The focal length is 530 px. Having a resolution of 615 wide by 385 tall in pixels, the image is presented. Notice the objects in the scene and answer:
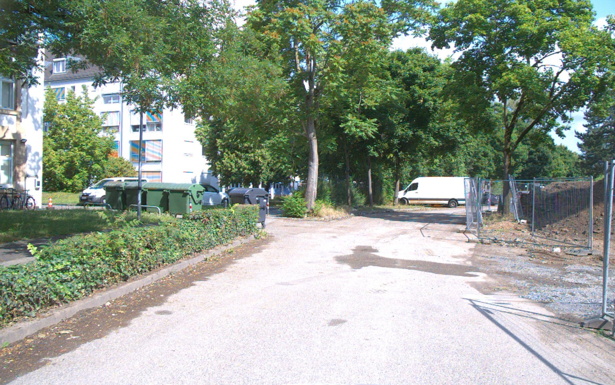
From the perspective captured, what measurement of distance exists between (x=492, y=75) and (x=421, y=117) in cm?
1347

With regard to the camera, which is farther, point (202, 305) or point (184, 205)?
point (184, 205)

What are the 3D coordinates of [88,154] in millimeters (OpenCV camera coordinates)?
(-17449, -2874, 42264)

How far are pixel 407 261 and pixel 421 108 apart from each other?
908 inches

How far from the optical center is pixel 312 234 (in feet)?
64.3

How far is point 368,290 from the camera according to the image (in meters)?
8.84

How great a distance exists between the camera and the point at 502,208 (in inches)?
964

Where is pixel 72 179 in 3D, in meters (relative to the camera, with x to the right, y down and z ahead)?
(-19.52, -1.06, 44.09)

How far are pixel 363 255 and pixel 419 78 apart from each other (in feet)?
77.2

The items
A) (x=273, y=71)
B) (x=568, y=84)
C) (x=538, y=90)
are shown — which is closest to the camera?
(x=273, y=71)

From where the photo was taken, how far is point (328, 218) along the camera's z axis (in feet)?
83.4

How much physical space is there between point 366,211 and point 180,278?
25.2m

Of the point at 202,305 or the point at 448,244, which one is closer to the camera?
the point at 202,305

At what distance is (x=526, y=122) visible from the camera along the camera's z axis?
2803 centimetres

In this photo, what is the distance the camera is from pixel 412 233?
69.5 feet

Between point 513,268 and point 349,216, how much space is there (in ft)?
58.3

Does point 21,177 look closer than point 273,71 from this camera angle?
No

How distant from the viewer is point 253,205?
19371mm

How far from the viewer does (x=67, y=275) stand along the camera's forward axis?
21.8 feet

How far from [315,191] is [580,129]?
6803 cm

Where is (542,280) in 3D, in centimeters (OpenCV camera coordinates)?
(482, 173, 1080)

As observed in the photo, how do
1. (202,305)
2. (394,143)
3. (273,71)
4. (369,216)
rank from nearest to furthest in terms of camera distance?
(202,305) < (273,71) < (369,216) < (394,143)

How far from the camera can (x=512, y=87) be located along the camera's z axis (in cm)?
2145
